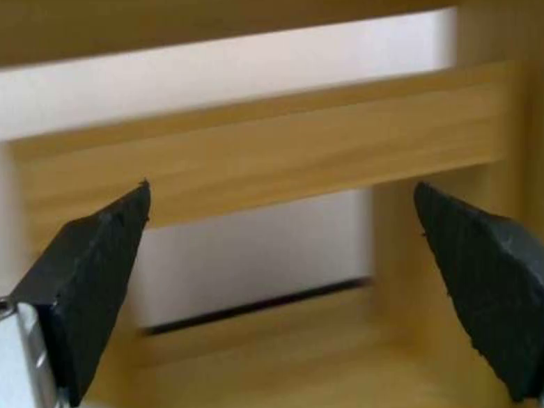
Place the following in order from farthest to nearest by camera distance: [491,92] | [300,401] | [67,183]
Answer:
[300,401], [491,92], [67,183]

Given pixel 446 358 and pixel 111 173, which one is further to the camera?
pixel 446 358

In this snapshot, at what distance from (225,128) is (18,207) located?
225 mm

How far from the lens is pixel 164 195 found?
369 millimetres

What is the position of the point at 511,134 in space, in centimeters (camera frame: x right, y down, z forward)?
(32.7, -7.1, 46.8)

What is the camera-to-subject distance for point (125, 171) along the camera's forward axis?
0.36 meters

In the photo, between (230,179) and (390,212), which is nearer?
(230,179)

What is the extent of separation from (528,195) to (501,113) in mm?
101

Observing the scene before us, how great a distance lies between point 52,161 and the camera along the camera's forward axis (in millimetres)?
339

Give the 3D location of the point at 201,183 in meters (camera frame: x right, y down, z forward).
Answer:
(-0.079, -0.018, 0.378)

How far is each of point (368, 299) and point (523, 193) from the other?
0.35m

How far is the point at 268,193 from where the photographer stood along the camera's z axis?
0.40 meters

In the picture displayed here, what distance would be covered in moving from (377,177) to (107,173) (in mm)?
316

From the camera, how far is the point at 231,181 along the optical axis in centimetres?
38.6

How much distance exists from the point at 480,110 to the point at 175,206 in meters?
0.40

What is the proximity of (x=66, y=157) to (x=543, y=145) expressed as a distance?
58.5 cm

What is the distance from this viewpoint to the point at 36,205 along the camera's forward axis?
342mm

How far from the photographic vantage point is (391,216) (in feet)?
2.10

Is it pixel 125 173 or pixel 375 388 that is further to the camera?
pixel 375 388

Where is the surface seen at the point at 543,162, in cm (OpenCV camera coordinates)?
(36.0, -4.1, 45.7)

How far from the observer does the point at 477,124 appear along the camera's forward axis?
0.45 metres

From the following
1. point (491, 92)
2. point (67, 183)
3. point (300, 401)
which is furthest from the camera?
point (300, 401)

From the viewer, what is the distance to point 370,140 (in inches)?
16.43
